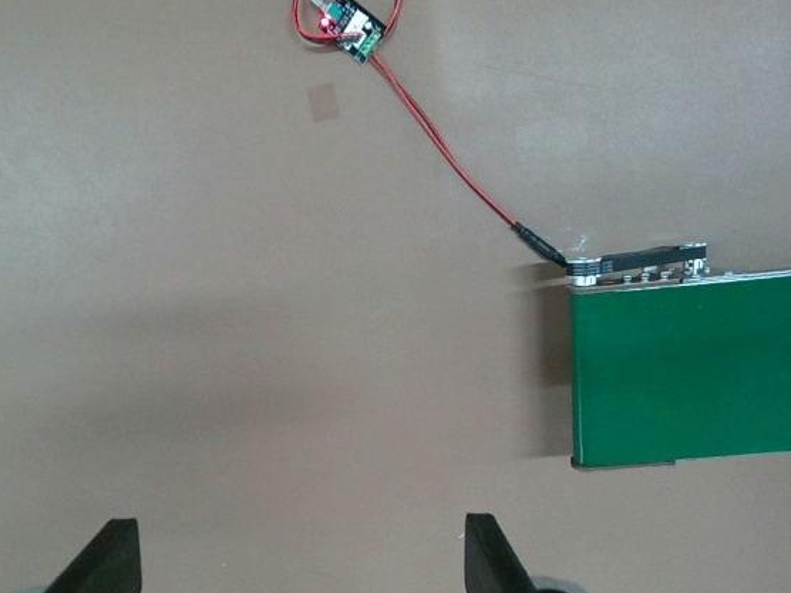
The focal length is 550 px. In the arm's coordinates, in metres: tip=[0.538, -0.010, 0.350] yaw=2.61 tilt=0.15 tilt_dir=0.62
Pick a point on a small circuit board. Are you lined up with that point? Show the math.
Small circuit board: at (346, 16)
Spot straight below the gripper: (352, 302)
Gap right in the image ≈ -0.002 m
Gap up in the image ≈ 0.244 m
Image right, in the arm's axes = (cos(yaw), sin(yaw)) = (cos(2.61), sin(2.61)) = (-0.862, 0.507)
Image up, in the arm's axes = (-sin(yaw), cos(yaw)) = (-0.507, -0.862)
Move = gap right × image right + gap up × image up = -0.002 × (-0.862, 0.507) + 0.244 × (-0.507, -0.862) = (-0.122, -0.211) m
Goal = tip + move = (0.538, -0.010) + (-0.122, -0.211) = (0.416, -0.221) m
Length of the move = √((-0.122)² + (-0.211)²) = 0.244 m
Lined up (within 0.02 m)? 0.244 ≥ 0.02, so no
